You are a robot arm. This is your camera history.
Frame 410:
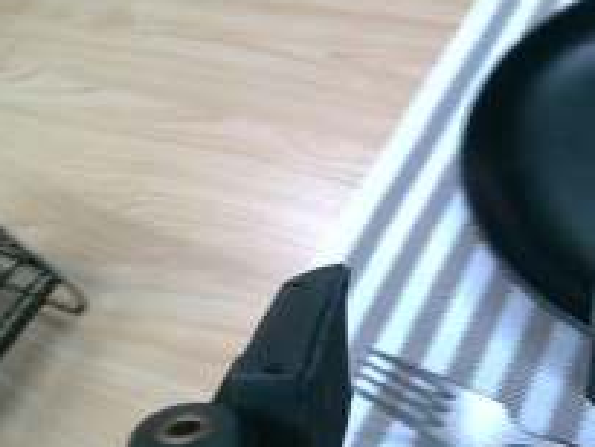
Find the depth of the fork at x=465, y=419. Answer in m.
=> ~0.231 meters
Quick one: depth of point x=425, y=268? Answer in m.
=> ~0.277 meters
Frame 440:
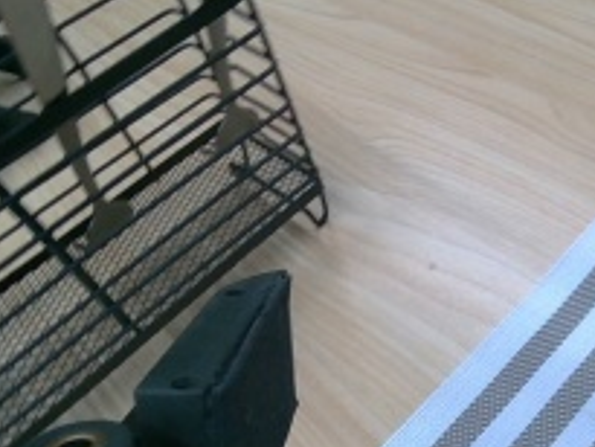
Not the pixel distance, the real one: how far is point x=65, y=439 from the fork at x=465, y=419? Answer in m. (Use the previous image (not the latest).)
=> ~0.179 meters
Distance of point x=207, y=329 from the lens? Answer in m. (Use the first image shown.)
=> ~0.303 meters
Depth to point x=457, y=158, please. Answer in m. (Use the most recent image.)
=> ~0.322 meters
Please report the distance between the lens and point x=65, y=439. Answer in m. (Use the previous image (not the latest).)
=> ~0.297 meters
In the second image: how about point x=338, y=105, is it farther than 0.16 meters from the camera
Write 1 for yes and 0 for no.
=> 1
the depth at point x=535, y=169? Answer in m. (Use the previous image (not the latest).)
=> ~0.271 meters
